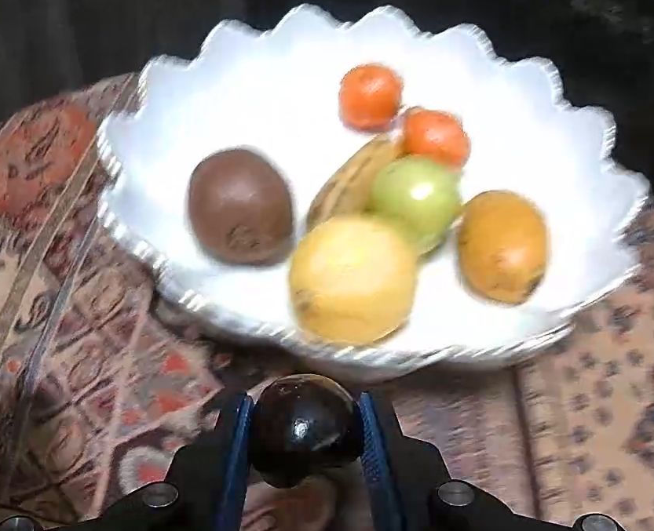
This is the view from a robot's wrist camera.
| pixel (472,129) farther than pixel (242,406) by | 20 centimetres. |
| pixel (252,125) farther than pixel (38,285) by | 7 centimetres. |
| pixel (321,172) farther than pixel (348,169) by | 4 centimetres. |
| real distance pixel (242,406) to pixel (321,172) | 21 centimetres. |
